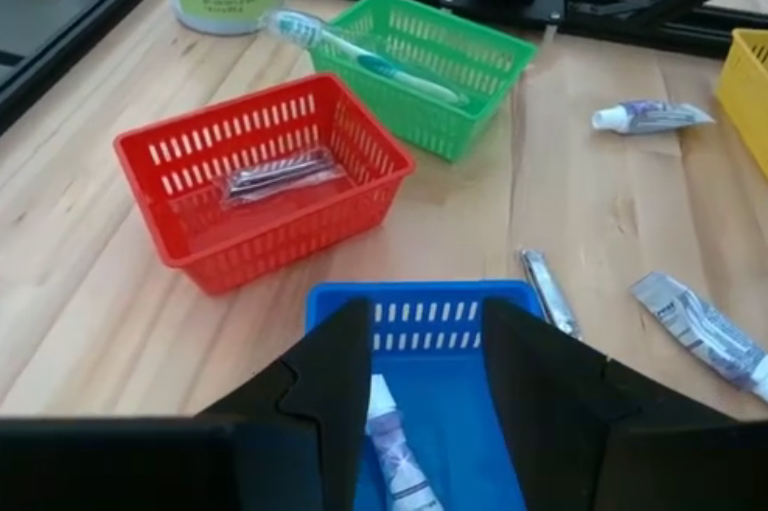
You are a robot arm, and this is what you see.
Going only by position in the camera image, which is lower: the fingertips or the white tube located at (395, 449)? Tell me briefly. In the camera image, the white tube located at (395, 449) appears lower than the fingertips.
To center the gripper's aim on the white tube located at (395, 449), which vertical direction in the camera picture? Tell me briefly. Looks like down.
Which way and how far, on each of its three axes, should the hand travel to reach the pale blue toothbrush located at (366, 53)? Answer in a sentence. The move is 2.5 centimeters to the left, 5.5 centimeters up and 31.2 centimeters forward.
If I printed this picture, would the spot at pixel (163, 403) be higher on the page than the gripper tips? No.
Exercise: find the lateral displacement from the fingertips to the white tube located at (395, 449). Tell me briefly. Estimate: 0.5 centimeters to the left.
